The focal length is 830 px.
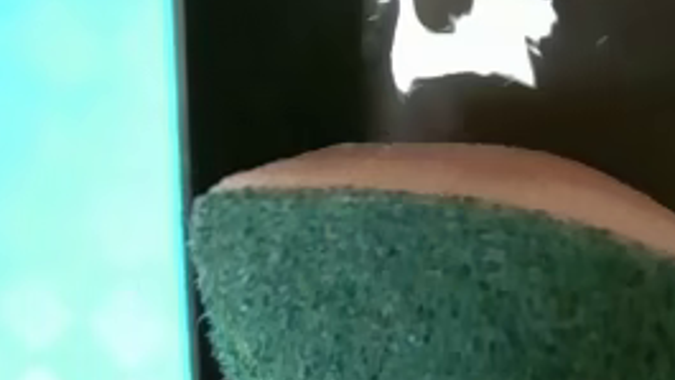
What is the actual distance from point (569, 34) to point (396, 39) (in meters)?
0.023

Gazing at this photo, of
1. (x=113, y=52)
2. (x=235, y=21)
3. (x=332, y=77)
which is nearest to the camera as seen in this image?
(x=235, y=21)

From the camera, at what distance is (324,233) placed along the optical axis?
0.225 ft

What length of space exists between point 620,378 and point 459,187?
2.0 cm

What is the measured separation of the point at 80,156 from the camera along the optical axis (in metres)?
0.137

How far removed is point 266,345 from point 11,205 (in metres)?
0.086

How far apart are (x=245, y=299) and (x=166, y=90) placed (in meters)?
0.063

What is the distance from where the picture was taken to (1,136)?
0.141 meters

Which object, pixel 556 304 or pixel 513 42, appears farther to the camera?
pixel 513 42

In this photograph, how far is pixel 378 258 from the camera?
0.067m

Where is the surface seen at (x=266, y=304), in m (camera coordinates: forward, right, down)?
(0.071, -0.006, 0.010)

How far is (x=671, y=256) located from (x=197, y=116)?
48 millimetres

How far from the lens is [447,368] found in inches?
2.56

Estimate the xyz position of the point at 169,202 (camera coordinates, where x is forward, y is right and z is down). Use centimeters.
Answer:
(13.3, -2.5, 0.2)

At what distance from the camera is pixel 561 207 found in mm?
67

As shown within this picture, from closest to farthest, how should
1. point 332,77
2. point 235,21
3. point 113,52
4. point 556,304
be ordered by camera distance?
point 556,304 → point 235,21 → point 332,77 → point 113,52

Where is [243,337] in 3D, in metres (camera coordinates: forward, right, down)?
(0.073, -0.008, 0.013)

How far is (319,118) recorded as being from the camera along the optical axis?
10.7 centimetres

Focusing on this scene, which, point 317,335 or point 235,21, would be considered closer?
point 317,335

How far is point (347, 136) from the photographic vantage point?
0.115 meters

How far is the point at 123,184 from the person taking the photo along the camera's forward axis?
0.135 metres

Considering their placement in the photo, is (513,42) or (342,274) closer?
(342,274)

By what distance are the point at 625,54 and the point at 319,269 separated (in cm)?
5.8
